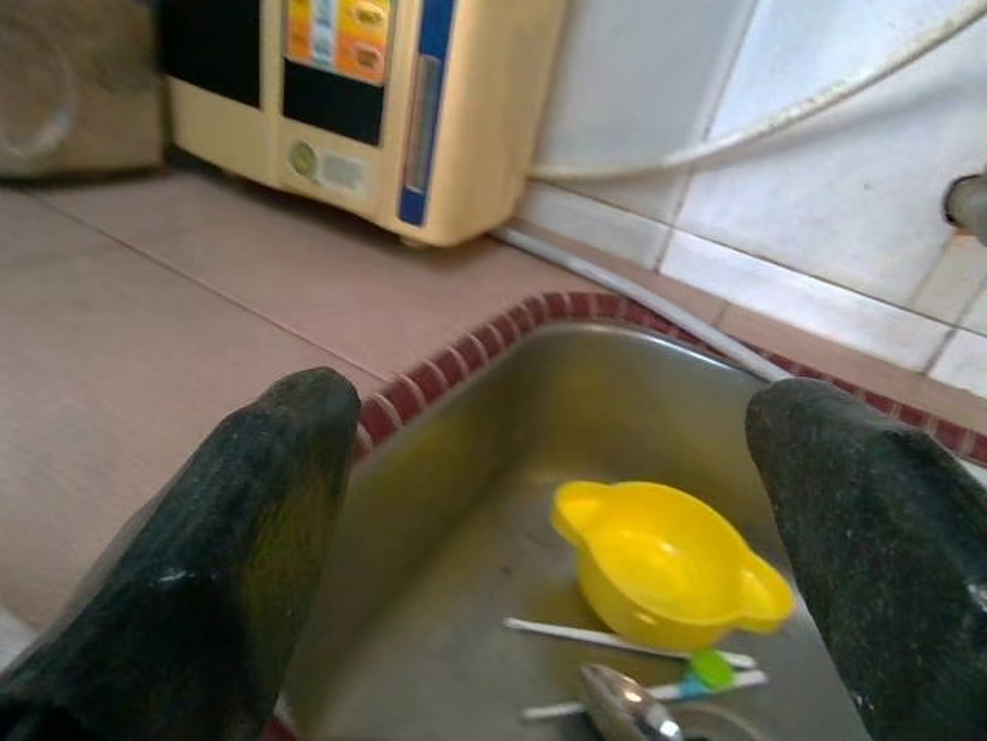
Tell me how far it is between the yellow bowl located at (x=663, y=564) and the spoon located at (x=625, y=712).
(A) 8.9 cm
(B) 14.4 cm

A

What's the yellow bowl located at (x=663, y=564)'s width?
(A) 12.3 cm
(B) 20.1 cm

A

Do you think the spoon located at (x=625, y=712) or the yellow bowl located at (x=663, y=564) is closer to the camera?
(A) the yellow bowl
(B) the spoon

B

